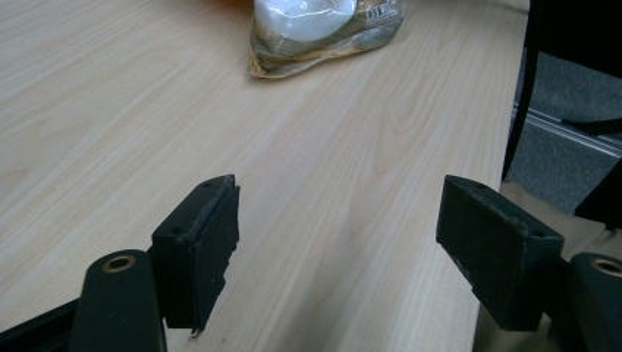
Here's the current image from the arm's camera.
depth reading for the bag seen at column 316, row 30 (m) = 0.223
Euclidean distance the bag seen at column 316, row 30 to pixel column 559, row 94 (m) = 1.459
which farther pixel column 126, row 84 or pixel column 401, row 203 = pixel column 126, row 84
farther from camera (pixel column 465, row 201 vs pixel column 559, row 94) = pixel column 559, row 94
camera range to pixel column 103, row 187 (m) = 0.165
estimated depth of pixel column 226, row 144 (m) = 0.189
